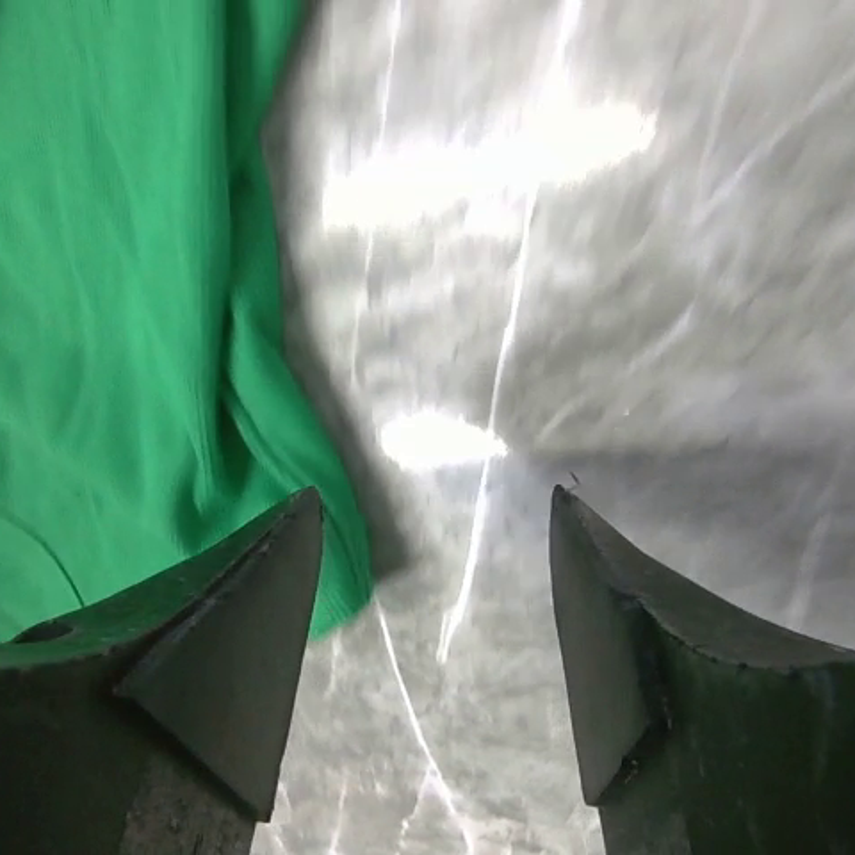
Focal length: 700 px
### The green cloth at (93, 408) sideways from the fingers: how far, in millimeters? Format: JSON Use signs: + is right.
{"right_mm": -112}

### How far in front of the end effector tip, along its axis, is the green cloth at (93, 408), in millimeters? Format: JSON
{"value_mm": 65}

